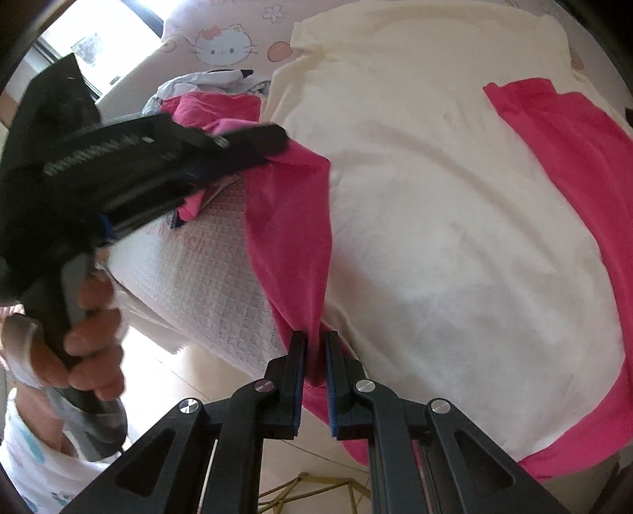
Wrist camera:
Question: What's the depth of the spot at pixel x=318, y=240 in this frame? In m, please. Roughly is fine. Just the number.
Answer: 0.13

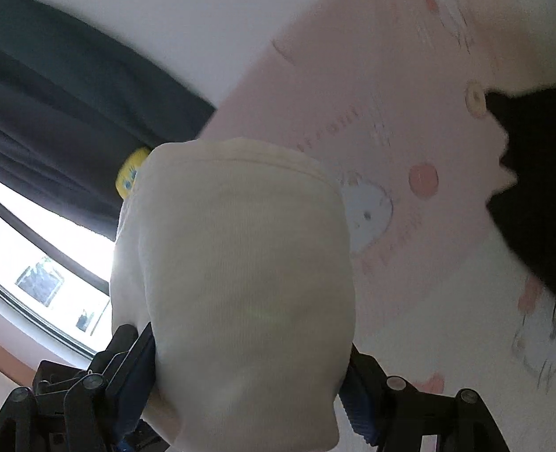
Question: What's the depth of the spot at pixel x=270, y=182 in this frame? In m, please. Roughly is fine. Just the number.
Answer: 0.11

